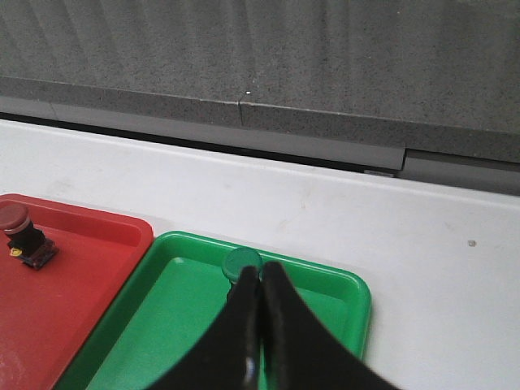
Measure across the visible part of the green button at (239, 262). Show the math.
Physical size ≈ 3.7 cm
Endpoints: (222, 271), (258, 254)
Size in pixels = √((258 - 222)² + (271 - 254)²) = 40 px
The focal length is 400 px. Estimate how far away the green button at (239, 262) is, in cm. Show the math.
Distance from the camera = focal length × physical size / size in pixels = 400 × 3.7 / 40 = 37.0 cm
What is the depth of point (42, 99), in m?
0.667
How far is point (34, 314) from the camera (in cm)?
43.5
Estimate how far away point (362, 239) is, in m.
0.477
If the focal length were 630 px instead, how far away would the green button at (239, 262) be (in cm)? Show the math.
Distance from the camera = focal length × physical size / size in pixels = 630 × 3.7 / 40 = 58.3 cm
